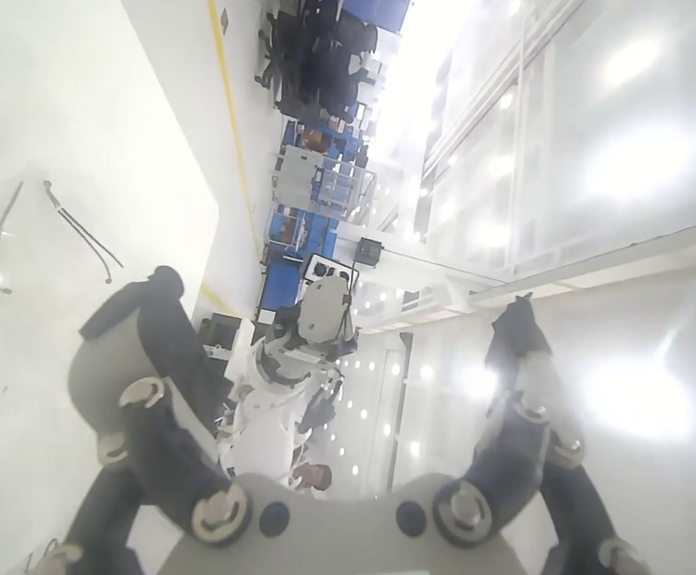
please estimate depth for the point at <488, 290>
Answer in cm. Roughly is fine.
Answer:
584 cm.
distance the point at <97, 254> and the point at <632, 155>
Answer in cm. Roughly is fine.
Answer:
Looks like 556 cm.
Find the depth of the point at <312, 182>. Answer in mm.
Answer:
5946 mm or so.
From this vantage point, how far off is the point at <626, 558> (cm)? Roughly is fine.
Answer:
I'd say 6 cm.
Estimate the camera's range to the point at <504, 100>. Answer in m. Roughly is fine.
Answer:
It's 6.20 m away.
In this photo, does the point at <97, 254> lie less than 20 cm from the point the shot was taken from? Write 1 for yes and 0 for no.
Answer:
0
